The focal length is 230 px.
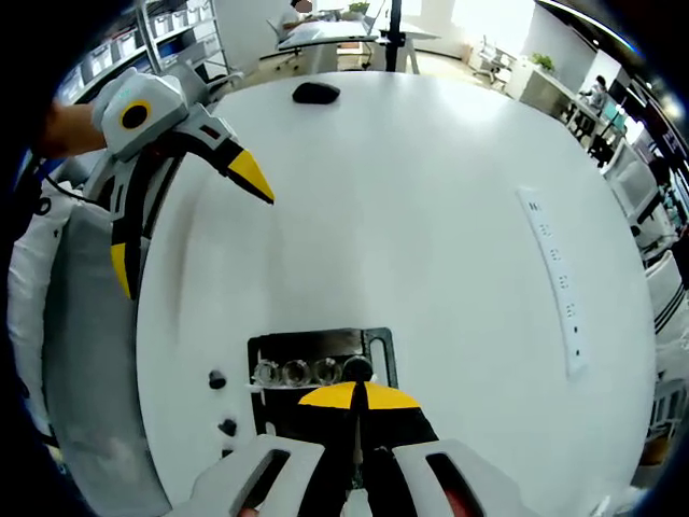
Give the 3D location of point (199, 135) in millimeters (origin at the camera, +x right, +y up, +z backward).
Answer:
(-129, 117, -130)

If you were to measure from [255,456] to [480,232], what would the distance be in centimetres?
29.3

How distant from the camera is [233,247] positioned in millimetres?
236

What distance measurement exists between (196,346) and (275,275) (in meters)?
0.121

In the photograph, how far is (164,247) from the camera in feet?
0.777

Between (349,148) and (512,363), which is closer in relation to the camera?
(512,363)

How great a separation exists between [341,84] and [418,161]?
310 millimetres

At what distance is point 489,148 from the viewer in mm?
314

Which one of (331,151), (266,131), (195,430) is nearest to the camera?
(195,430)

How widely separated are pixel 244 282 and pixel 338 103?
1.199 ft

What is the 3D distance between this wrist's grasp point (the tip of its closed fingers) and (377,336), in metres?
0.080

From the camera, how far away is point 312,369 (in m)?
0.150

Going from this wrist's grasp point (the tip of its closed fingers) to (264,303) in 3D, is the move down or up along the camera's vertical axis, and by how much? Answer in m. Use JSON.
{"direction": "up", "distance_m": 0.035}

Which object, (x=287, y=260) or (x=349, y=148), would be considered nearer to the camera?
(x=287, y=260)

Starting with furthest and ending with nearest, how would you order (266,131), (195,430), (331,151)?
(266,131) > (331,151) > (195,430)

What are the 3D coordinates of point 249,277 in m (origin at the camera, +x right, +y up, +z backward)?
(-0.112, -0.001, -0.224)

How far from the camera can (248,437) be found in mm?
166

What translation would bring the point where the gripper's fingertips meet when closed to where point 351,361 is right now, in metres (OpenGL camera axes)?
(-0.006, 0.007, -0.015)

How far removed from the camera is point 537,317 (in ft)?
0.695

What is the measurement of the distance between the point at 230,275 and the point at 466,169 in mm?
347

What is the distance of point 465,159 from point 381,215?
0.188m

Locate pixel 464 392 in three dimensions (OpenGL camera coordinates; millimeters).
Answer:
(108, -115, -186)

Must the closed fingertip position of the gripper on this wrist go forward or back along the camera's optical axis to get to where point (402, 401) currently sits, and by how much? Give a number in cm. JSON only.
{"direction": "back", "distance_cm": 3.9}

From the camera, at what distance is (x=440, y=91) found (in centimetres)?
39.2

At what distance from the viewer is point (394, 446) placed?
5.8cm

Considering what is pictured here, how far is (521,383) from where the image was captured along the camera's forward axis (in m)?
0.186
